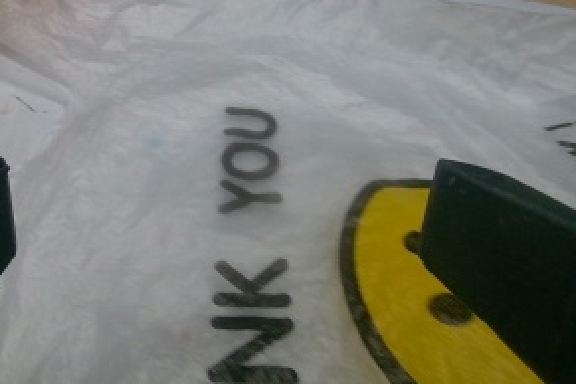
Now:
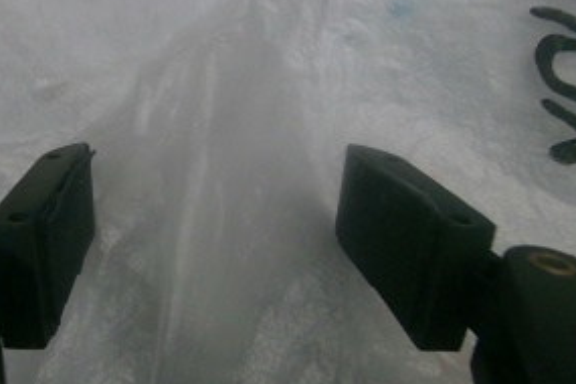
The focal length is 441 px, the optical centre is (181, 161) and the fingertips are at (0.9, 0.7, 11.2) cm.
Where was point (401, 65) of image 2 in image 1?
[143, 171]
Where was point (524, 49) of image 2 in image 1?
[216, 153]
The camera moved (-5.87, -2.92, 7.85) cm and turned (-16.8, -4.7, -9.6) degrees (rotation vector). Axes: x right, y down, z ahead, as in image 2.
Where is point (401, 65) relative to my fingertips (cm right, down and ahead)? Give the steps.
In image 1: (143, 171)
Lens distortion: small
Without the rotation = (143, 171) rotated by (16.8, 4.7, 9.6) degrees = (189, 36)
Shift in x = 189 - 401 = -212 px
Pixels from centre = 189 - 181 = 8 px
Depth = (focal length * move right - pixels from centre * move ahead) / shift = (441 * (-5.87) - 8 * 7.85) / (-212) = (-2588.67 - 62.8) / (-212) = -2651.47 / (-212) = 12.5 cm
Right of the camera = (x - centre x) * depth / focal length = (401 - 181) * 12.5 / 441 = 6.2 cm
Down from the camera = (y - centre y) * depth / focal length = (65 - 161) * 12.5 / 441 = -2.7 cm
Offset = (right, down, depth) - fingertips = (6.2, -2.7, 12.5) - (0.9, 0.7, 11.2) = (5.3, -3.4, 1.3) cm
Between the fingers? no
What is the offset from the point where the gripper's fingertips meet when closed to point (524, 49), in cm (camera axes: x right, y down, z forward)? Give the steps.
In image 1: (216, 153)
Lens distortion: small
Without the rotation = (216, 153) rotated by (16.8, 4.7, 9.6) degrees = (268, 29)
Shift in x = 268 - 524 = -256 px
Pixels from centre = 268 - 181 = 87 px
Depth = (focal length * move right - pixels from centre * move ahead) / shift = (441 * (-5.87) - 87 * 7.85) / (-256) = (-2588.67 - 682.95) / (-256) = -3271.62 / (-256) = 12.8 cm
Right of the camera ~ 10.1 cm
Down from the camera ~ -3.3 cm
Offset = (right, down, depth) - fingertips = (10.1, -3.3, 12.8) - (0.9, 0.7, 11.2) = (9.2, -4.0, 1.6) cm
Between the fingers? no
